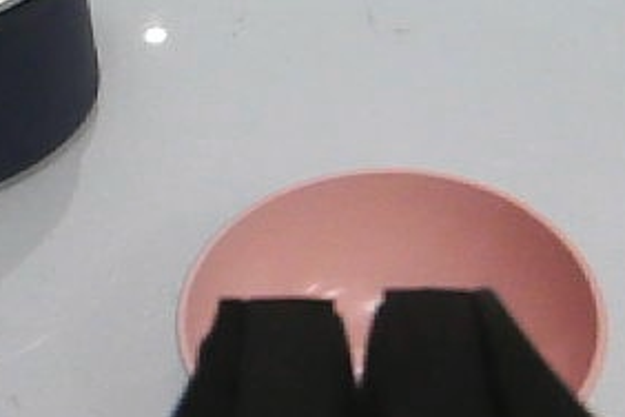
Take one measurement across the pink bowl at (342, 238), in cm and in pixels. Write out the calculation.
Real span ≈ 13.1 cm
Opposite edges: (197, 263), (597, 290)
Apparent span = √((597 - 197)² + (290 - 263)²) = 401 px
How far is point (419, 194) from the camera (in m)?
0.40
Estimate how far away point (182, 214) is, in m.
0.47
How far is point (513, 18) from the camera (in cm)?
61.0
